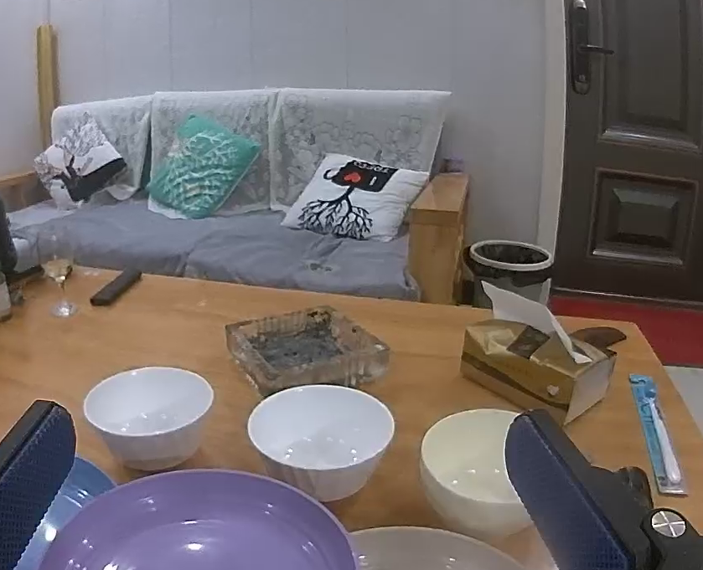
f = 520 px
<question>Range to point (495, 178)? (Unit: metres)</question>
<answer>1.86 m</answer>
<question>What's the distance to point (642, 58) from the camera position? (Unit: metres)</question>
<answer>1.72 m</answer>
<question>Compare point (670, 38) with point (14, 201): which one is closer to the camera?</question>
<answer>point (670, 38)</answer>
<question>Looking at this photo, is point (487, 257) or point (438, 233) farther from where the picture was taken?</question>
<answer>point (487, 257)</answer>
